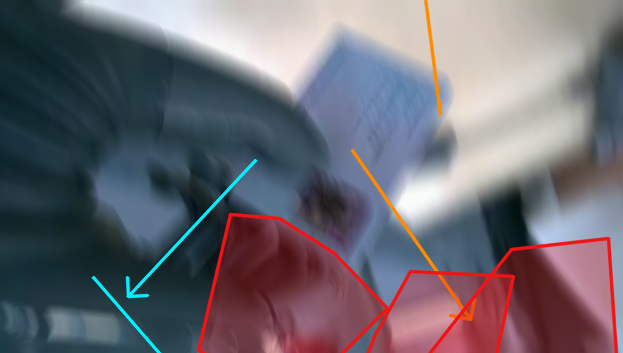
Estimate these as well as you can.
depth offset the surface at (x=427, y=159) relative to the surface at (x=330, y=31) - 11.0 cm
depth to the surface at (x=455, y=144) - 32.2 cm
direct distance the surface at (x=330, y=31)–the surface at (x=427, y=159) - 17.1 cm
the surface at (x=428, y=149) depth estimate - 31.2 cm
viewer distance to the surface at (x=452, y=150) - 32.2 cm
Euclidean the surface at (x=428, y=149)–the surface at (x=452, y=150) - 3.0 cm
